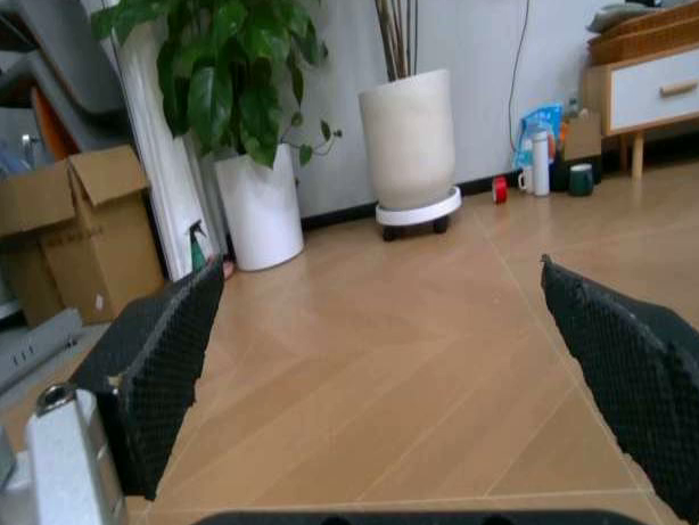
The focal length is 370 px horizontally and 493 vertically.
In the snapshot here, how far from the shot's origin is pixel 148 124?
1.73 metres

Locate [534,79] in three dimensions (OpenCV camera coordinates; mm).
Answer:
(949, -704, 1904)

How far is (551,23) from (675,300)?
1366 millimetres

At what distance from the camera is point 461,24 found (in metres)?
1.90

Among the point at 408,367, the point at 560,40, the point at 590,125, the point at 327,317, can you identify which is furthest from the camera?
the point at 560,40

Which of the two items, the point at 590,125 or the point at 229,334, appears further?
the point at 590,125

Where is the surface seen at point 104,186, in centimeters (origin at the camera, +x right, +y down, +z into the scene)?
(-107.0, -24.9, 158.1)

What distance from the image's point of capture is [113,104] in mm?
1930

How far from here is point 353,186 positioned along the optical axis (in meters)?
2.19

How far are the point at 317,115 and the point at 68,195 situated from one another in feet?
4.06

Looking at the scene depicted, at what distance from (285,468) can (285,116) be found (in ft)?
5.55

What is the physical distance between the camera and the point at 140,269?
1.80 metres

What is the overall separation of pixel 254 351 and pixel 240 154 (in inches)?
38.30

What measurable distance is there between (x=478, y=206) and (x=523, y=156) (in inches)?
11.24

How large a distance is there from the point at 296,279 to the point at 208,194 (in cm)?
79.6

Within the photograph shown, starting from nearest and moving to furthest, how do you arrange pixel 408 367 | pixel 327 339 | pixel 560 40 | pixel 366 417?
pixel 366 417, pixel 408 367, pixel 327 339, pixel 560 40

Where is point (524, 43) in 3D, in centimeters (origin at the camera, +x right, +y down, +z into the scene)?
(88.4, -82.9, 187.6)

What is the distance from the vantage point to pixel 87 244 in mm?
1558

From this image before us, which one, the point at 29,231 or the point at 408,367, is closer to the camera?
the point at 408,367

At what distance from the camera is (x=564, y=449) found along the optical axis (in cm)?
62.1

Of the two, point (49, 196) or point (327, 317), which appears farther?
point (49, 196)

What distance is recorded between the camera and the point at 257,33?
146.6 centimetres

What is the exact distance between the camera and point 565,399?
706 mm
